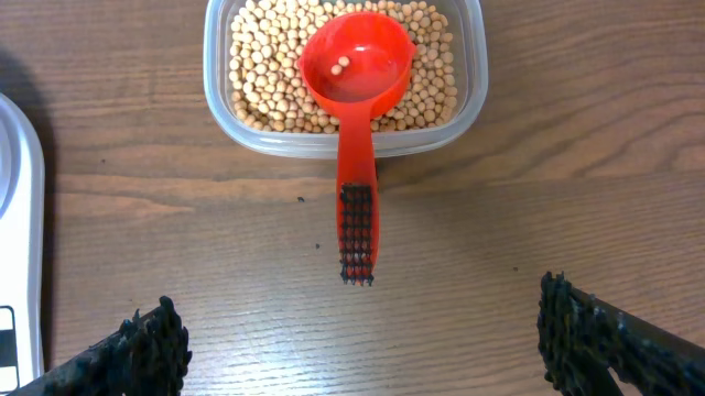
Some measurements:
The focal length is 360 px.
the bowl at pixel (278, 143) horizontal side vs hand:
left
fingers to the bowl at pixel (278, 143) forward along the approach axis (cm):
11.7
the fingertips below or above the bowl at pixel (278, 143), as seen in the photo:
below
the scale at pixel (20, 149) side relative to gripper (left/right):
left
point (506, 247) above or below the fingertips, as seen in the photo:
above
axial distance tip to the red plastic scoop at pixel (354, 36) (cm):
17.4
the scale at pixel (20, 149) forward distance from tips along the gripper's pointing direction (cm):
15.2
